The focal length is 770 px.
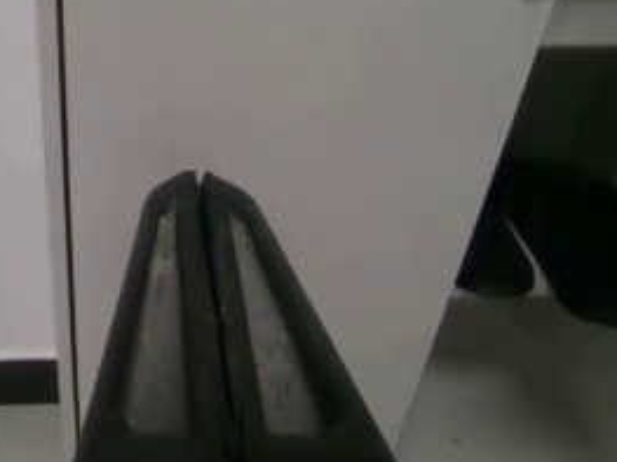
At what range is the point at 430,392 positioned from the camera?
74.5 cm

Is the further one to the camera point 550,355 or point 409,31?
point 550,355

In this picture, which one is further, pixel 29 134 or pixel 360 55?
pixel 29 134

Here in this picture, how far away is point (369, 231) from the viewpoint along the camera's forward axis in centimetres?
42.4

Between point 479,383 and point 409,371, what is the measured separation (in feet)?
0.91

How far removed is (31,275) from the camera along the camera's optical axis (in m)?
0.69

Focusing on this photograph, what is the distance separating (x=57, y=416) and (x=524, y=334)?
47.9cm

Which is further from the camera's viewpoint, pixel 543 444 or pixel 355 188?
pixel 543 444

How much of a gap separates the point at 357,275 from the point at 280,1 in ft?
0.56

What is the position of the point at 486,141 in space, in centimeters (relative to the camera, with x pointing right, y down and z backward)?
(8.4, -4.4, -41.0)

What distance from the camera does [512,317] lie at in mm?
841

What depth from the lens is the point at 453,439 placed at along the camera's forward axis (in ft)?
2.34

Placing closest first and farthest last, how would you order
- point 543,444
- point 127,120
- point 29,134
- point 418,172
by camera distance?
point 127,120, point 418,172, point 29,134, point 543,444

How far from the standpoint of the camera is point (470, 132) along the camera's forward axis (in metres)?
0.40

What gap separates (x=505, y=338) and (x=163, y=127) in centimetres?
55.9

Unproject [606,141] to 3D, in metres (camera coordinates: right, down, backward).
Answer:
(0.238, -0.074, -0.706)

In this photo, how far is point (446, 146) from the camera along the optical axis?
1.325 feet

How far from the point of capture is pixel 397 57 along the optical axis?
1.188 feet

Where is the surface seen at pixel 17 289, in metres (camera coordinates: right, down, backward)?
(-0.275, 0.056, -0.699)

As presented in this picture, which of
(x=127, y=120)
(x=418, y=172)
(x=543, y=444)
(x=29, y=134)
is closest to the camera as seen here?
(x=127, y=120)

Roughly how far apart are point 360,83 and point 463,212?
108 millimetres

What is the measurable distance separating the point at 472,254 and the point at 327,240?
0.19 m

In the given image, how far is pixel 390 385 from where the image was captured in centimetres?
51.5
